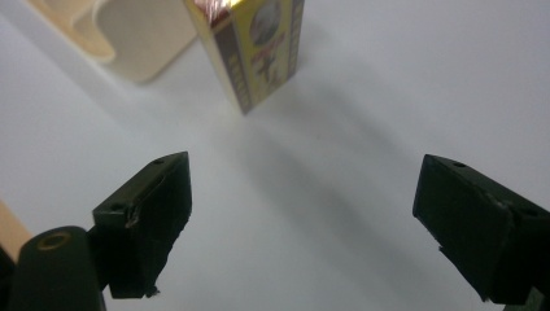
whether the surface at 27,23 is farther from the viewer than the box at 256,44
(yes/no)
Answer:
yes
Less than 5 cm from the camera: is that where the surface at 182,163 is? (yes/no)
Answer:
no
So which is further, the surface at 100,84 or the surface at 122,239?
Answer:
the surface at 100,84
